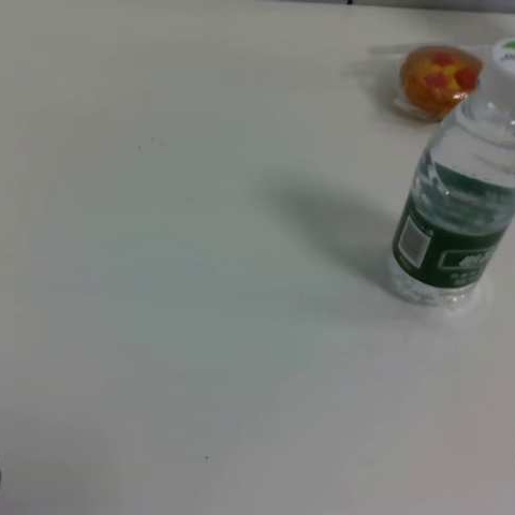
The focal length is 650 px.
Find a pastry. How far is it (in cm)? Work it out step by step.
Position in the image: (437, 78)
Endpoints: (409, 103), (462, 50)
Span in the image = √((462 - 409)² + (103 - 50)²) = 75 px
True span ≈ 6.2 cm
Distance from the camera = focal length × true span / span in the image = 650 × 6.2 / 75 = 53.7 cm
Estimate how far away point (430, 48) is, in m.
0.527
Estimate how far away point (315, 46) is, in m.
0.602
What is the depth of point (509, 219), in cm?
36.5
